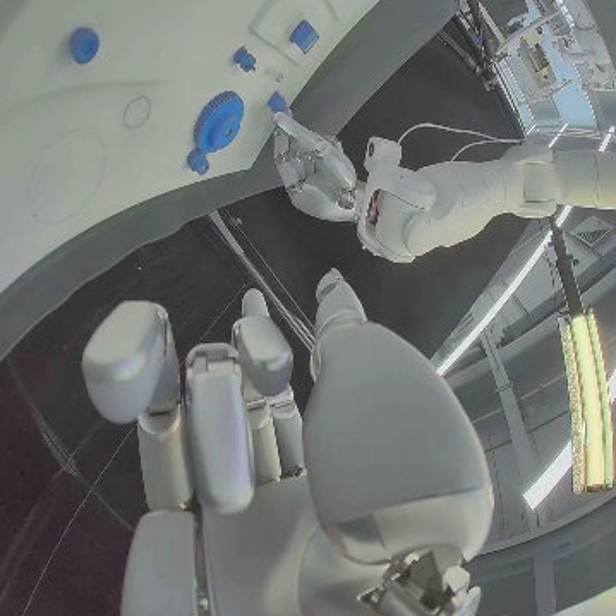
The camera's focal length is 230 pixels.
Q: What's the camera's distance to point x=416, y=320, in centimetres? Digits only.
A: 127.9
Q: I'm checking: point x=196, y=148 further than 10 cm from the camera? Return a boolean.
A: True
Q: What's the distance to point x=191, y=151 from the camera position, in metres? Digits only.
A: 0.220
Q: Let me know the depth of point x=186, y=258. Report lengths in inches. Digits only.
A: 29.0
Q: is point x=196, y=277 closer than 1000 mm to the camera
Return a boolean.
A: True
